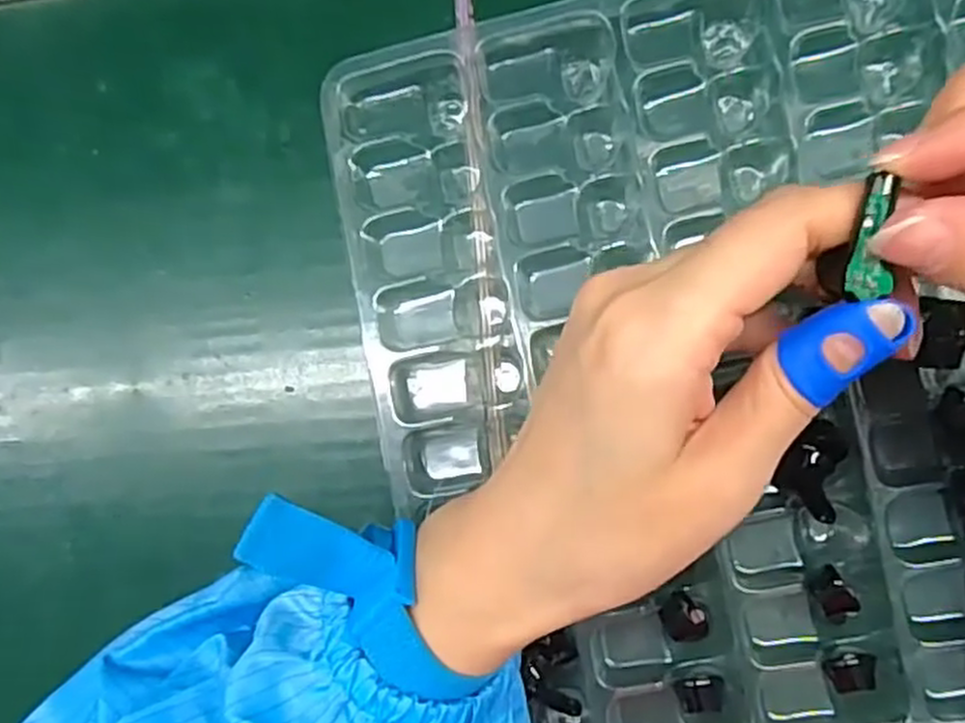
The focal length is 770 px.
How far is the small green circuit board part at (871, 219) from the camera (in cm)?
16.1
